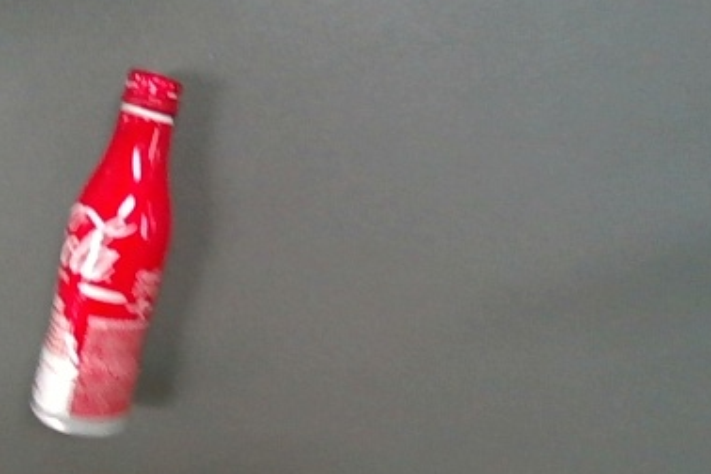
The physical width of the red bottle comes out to 4.9cm.
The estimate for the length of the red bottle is 18.6cm.
